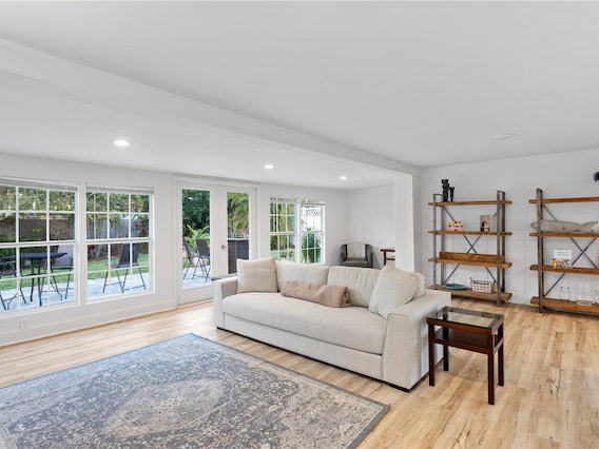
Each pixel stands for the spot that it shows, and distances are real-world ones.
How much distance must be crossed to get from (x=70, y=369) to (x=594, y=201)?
247 inches

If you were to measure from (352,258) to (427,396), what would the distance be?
5.42 meters

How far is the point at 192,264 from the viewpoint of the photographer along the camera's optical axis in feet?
18.9

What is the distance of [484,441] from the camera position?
1991 millimetres

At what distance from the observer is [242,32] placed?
1576 millimetres

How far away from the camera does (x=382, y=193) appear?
785cm

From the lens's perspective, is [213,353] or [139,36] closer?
[139,36]

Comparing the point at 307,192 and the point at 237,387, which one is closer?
the point at 237,387

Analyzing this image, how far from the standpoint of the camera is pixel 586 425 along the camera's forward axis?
211cm

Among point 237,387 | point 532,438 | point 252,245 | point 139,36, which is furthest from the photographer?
point 252,245

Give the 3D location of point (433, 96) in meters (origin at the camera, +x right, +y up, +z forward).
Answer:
(0.97, 0.92, 2.40)

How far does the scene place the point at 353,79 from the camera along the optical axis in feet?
6.92

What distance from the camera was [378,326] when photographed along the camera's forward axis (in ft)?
9.14

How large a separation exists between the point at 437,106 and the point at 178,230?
4239mm

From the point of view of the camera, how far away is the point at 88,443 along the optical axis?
2.07 meters

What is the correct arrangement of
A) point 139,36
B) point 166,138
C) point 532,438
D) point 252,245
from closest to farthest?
point 139,36 < point 532,438 < point 166,138 < point 252,245

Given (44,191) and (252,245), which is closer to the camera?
(44,191)

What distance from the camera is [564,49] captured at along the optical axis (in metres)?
1.76

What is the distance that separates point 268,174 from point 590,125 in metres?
4.13

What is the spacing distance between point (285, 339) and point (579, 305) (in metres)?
3.86

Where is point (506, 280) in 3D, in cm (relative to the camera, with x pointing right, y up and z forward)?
(314, -85, 505)

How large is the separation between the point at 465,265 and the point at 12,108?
18.6ft

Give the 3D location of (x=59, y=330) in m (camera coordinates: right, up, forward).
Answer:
(-2.96, -1.31, 4.17)
